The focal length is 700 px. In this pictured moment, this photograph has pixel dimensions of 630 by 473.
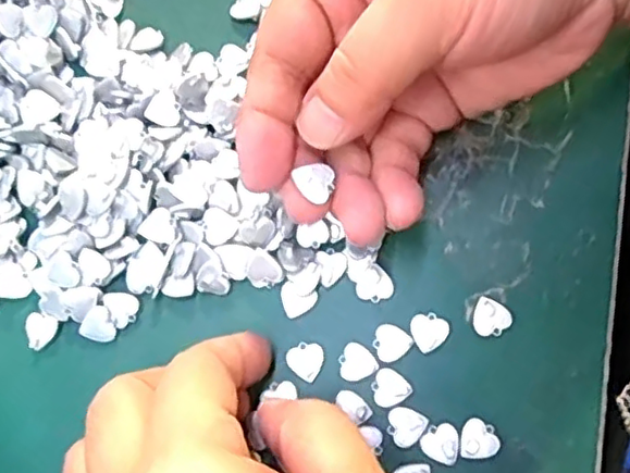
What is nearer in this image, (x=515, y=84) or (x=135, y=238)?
(x=515, y=84)

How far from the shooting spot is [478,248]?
236 mm

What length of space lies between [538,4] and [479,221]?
8.3 cm

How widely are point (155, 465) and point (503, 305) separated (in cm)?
12.3

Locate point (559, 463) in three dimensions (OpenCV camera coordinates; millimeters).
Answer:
(77, 71, 219)

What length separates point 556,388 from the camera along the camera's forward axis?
22.5cm

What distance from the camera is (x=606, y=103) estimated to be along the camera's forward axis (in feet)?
0.796

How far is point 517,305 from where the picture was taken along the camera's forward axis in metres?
0.230

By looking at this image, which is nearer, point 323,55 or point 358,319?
point 323,55

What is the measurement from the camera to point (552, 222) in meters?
0.235

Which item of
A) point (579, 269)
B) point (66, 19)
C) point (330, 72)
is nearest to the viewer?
point (330, 72)

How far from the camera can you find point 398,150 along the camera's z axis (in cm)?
21.7

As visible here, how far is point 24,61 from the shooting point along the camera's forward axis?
25.5cm

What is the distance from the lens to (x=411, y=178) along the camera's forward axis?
0.211 metres

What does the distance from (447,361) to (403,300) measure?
24mm

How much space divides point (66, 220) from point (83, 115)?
4.1cm

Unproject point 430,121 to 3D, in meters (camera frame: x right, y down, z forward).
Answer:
(0.037, -0.037, 0.223)

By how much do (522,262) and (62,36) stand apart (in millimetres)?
185

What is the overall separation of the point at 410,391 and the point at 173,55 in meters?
0.147

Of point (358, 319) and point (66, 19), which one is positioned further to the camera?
point (66, 19)

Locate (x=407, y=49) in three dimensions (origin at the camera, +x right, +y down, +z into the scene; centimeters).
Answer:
(2.4, -4.8, 17.9)

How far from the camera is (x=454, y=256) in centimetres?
23.6

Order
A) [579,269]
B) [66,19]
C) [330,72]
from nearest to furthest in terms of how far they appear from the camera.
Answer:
[330,72] → [579,269] → [66,19]
